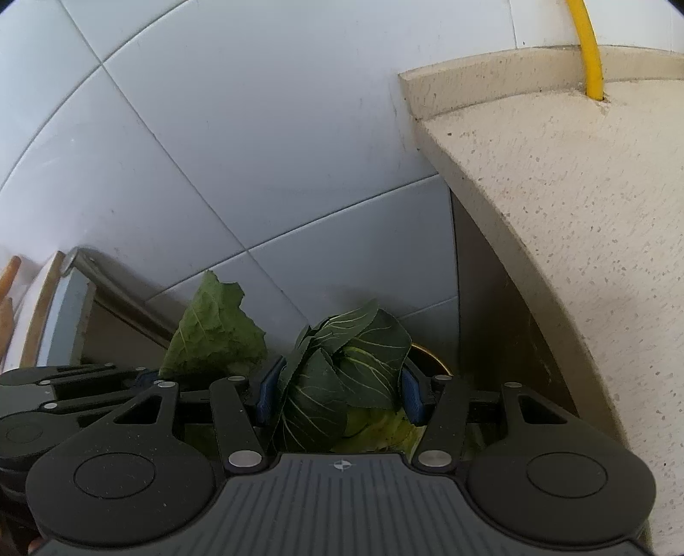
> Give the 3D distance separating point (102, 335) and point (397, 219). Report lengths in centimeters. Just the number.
39
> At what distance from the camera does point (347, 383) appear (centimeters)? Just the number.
12
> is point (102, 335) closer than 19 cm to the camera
No
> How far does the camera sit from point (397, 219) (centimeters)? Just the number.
35
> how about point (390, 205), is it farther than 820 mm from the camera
No
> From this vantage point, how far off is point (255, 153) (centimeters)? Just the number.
27
